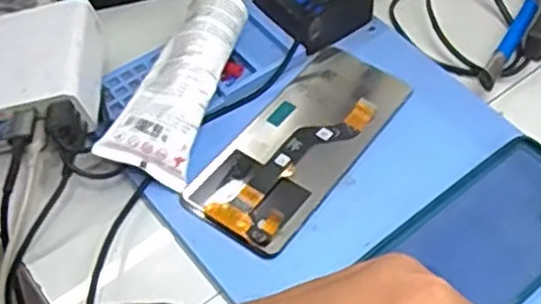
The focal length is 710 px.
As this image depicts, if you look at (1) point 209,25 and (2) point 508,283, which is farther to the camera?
(1) point 209,25

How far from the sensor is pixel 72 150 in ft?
1.376

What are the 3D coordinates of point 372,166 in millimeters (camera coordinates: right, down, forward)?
(64, 9, 440)

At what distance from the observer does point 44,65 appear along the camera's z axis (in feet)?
1.421

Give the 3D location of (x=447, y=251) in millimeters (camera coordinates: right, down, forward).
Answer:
(102, 57, 401)

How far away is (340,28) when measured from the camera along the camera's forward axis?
19.90 inches

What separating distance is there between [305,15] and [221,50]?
6.8cm

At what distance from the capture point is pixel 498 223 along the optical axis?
41.5 cm

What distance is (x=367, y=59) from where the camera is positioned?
0.495 m

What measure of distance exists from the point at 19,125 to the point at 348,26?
0.233 m

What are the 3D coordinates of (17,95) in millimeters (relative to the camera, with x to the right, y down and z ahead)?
(-146, -33, 422)

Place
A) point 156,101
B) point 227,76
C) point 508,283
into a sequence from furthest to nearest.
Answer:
1. point 227,76
2. point 156,101
3. point 508,283

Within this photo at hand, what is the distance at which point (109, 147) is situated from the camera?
42.0cm

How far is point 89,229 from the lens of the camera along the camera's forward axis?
1.408 ft

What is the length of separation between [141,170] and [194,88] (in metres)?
0.059

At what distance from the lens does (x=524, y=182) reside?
0.431m

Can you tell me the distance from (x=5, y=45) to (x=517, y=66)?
34.7 cm

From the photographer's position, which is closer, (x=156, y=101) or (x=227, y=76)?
(x=156, y=101)

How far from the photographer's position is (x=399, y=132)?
45.5cm

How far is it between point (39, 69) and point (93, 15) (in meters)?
0.057

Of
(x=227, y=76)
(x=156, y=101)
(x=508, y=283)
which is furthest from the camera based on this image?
(x=227, y=76)

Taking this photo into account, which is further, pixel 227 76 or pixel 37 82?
pixel 227 76

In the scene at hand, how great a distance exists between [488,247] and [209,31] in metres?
0.217
